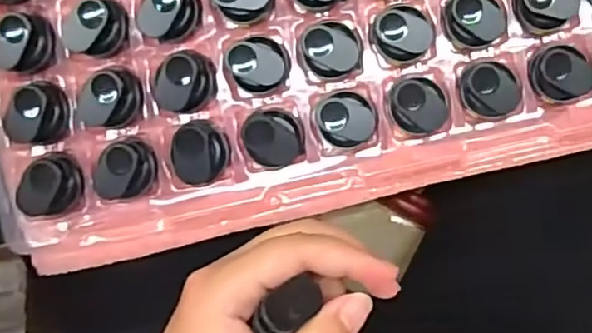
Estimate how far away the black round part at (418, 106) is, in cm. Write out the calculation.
Edges: (389, 106), (448, 106)
Actual span ≈ 2.9 cm
Apparent span = 448 − 389 = 59 px
Focal length ≈ 590 px
Depth = focal length × actual span / apparent span = 590 × 2.9 / 59 = 29.0 cm
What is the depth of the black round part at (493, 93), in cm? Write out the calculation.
Edges: (459, 89), (520, 89)
Actual span ≈ 3.1 cm
Apparent span = 520 − 459 = 61 px
Depth = focal length × actual span / apparent span = 590 × 3.1 / 61 = 30.0 cm
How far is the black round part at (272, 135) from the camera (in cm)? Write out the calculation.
Edges: (240, 139), (304, 139)
Actual span ≈ 3.1 cm
Apparent span = 304 − 240 = 64 px
Depth = focal length × actual span / apparent span = 590 × 3.1 / 64 = 28.6 cm
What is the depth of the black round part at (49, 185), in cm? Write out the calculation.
Edges: (15, 189), (83, 189)
Actual span ≈ 3.3 cm
Apparent span = 83 − 15 = 68 px
Depth = focal length × actual span / apparent span = 590 × 3.3 / 68 = 28.6 cm
